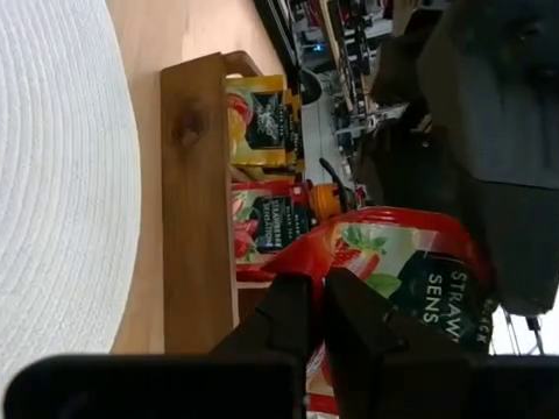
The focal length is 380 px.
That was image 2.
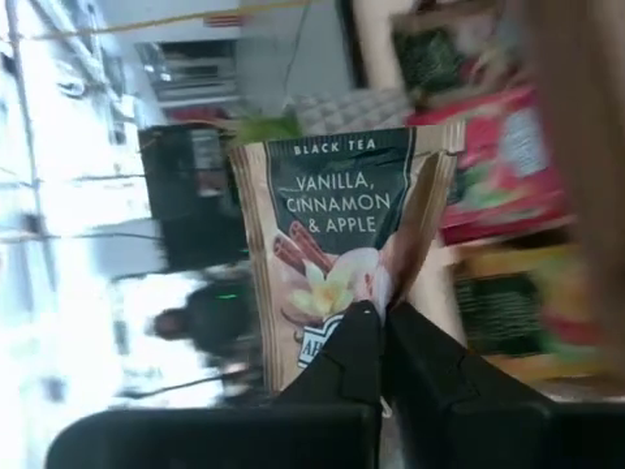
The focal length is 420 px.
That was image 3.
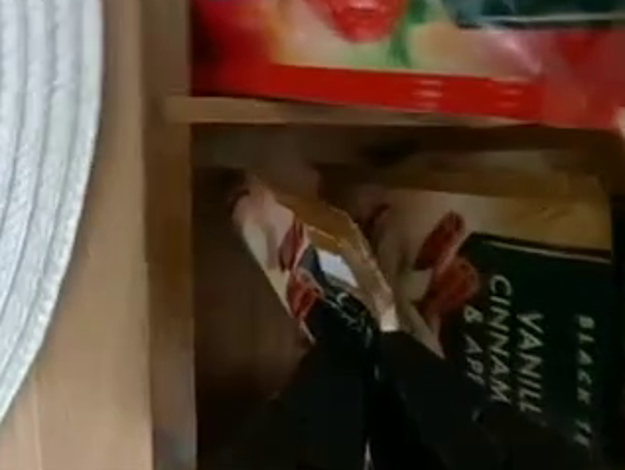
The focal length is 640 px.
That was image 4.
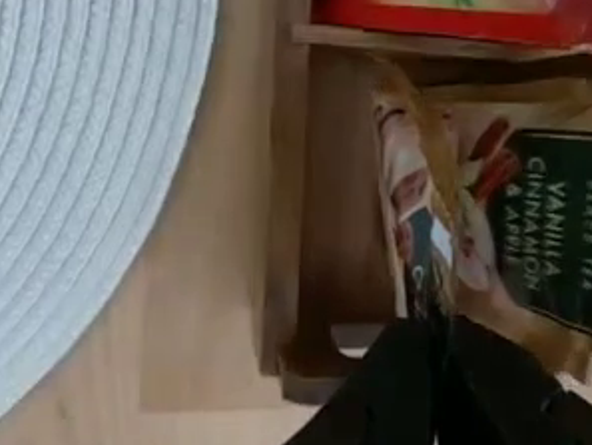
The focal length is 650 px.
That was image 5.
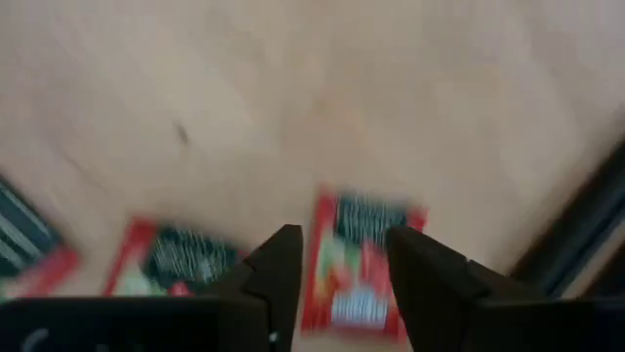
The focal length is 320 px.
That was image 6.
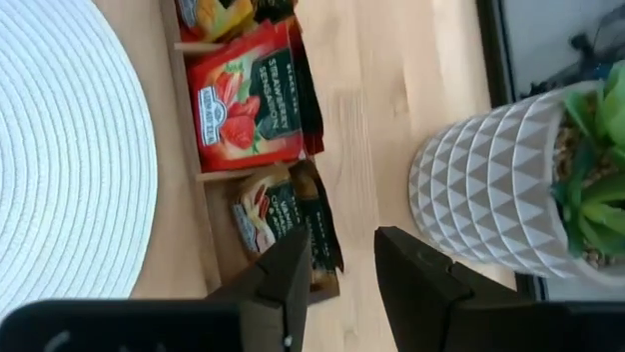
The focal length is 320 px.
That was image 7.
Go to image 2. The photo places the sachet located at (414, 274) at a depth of 10.2 cm.
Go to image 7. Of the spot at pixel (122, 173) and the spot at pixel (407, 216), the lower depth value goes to the spot at pixel (122, 173).
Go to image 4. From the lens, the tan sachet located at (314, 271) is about 10.7 cm away.
